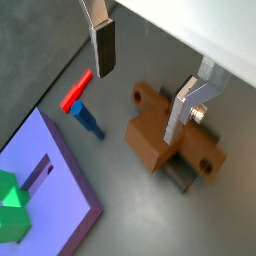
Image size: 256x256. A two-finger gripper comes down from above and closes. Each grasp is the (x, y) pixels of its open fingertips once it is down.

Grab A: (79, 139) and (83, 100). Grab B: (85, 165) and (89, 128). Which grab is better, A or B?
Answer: A

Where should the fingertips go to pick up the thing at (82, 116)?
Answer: [[77, 130], [93, 105]]

